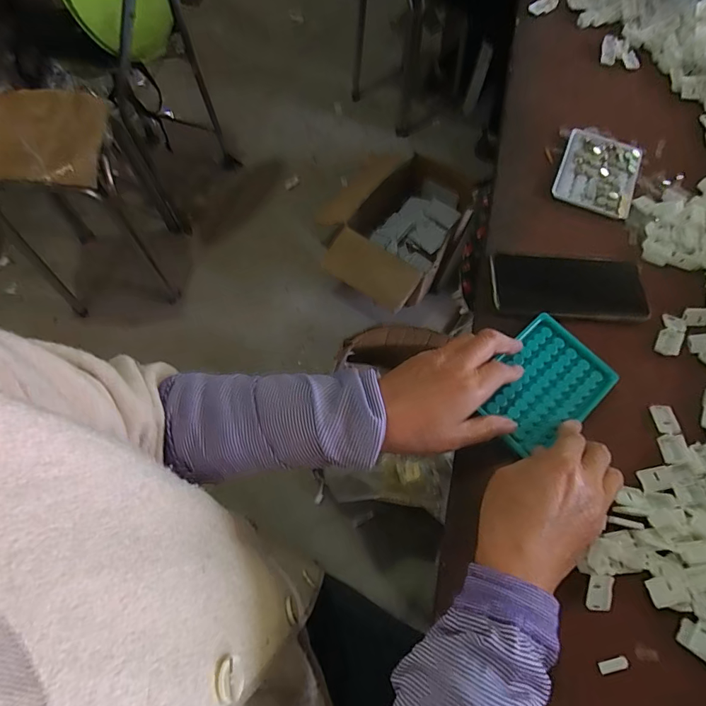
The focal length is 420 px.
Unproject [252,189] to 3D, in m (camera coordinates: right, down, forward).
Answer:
(-0.375, -0.614, 1.568)

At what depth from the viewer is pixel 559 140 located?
1.905 ft

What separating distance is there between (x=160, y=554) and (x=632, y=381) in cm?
45.1

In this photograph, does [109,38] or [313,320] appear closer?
[109,38]

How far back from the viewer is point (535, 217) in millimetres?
521

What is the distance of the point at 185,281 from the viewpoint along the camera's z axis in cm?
144.4

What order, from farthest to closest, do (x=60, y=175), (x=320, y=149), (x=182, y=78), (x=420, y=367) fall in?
(x=320, y=149) > (x=182, y=78) > (x=60, y=175) > (x=420, y=367)

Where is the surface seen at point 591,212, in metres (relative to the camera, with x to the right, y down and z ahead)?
(0.300, -0.177, 0.527)

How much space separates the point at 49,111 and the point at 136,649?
3.893 feet

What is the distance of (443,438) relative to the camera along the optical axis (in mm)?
335

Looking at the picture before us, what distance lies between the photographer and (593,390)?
0.41m

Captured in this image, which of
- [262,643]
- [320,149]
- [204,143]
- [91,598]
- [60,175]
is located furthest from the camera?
[320,149]

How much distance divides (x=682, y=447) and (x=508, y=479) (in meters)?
0.21

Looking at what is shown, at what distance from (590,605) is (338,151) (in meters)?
1.80

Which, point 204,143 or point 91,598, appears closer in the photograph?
point 91,598

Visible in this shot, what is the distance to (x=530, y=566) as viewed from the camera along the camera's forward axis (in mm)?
273

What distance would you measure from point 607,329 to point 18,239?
1.68m

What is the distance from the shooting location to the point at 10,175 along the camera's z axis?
2.903 ft

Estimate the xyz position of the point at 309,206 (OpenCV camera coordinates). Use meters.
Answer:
(-0.161, -0.540, 1.546)

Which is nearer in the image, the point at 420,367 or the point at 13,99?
the point at 420,367

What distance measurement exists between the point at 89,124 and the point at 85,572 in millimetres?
1054

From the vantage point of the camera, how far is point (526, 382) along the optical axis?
1.333 feet

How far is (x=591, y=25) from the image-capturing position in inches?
27.51
